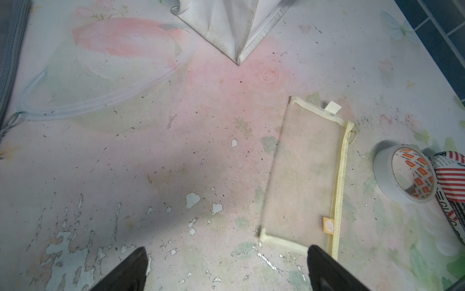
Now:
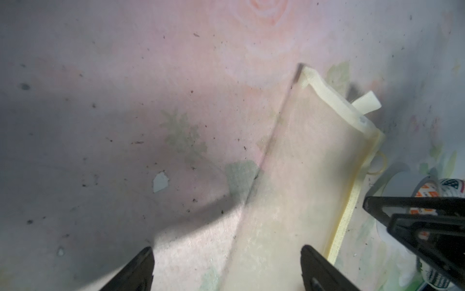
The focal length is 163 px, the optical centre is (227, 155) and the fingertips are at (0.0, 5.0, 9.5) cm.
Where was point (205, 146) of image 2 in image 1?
[251, 130]
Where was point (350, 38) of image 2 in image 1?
[316, 83]
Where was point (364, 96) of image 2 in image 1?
[329, 104]
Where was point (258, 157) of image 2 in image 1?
[276, 135]
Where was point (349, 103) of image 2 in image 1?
[323, 109]
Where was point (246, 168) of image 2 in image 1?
[271, 139]
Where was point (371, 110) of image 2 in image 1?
[337, 110]
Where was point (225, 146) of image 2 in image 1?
[259, 130]
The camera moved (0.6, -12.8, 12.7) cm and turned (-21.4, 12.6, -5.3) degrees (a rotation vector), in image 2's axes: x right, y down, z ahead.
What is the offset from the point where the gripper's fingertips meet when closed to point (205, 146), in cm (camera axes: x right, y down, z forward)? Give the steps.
Same point in image 1: (251, 130)
Lens distortion: small
Without the rotation = (251, 130) rotated by (21.4, -12.6, 5.3) degrees = (221, 62)
Parallax in y = 62 − 146 = -84 px
Pixels from centre = 62 − 155 = -93 px
Depth = (focal length × move down − pixels from centre × move ahead) / parallax = (163 × (-12.8) − (-93) × 12.7) / (-84) = (-2086.4 − (-1181.1)) / (-84) = -905.3 / (-84) = 10.8 cm
Right of the camera = (x − centre x) × depth / focal length = (205 − 227) × 10.8 / 163 = -1.5 cm
Down from the camera = (y − centre y) × depth / focal length = (146 − 155) × 10.8 / 163 = -0.6 cm
From the fingertips = (right, down, depth) − fingertips = (-1.5, -0.6, 10.8) − (0.0, 5.0, 9.5) = (-1.5, -5.6, 1.3) cm
If I closed now, would that point be between the fingertips? no
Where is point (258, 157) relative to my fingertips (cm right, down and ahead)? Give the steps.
Same point in image 1: (276, 135)
Lens distortion: small
Without the rotation = (276, 135) rotated by (21.4, -12.6, 5.3) degrees = (247, 73)
Parallax in y = 73 − 157 = -84 px
Pixels from centre = 73 − 155 = -82 px
Depth = (focal length × move down − pixels from centre × move ahead) / parallax = (163 × (-12.8) − (-82) × 12.7) / (-84) = (-2086.4 − (-1041.4)) / (-84) = -1045 / (-84) = 12.4 cm
Right of the camera = (x − centre x) × depth / focal length = (258 − 227) × 12.4 / 163 = 2.4 cm
Down from the camera = (y − centre y) × depth / focal length = (157 − 155) × 12.4 / 163 = 0.2 cm
From the fingertips = (right, down, depth) − fingertips = (2.4, 0.2, 12.4) − (0.0, 5.0, 9.5) = (2.4, -4.8, 2.9) cm
If I closed now, would that point be between the fingertips? no
